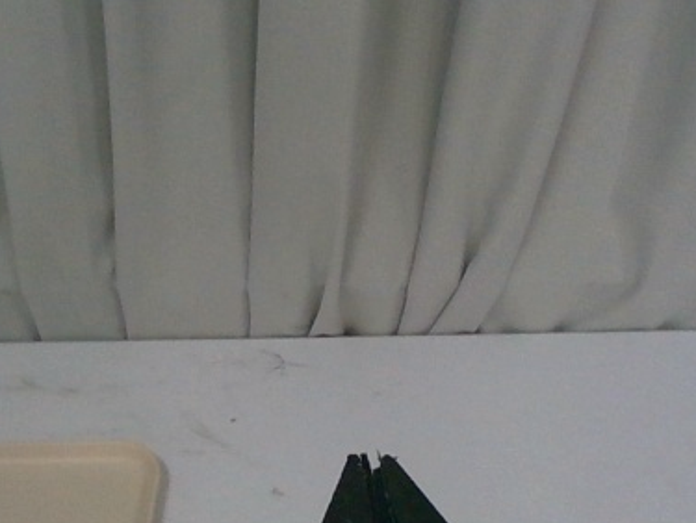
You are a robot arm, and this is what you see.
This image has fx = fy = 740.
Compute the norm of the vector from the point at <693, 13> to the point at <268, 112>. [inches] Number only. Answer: 10.8
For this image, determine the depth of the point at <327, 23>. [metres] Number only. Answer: 0.454
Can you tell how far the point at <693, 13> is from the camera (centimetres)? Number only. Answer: 49.2
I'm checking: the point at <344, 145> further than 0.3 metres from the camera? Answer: yes
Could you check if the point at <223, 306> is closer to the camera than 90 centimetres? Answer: yes
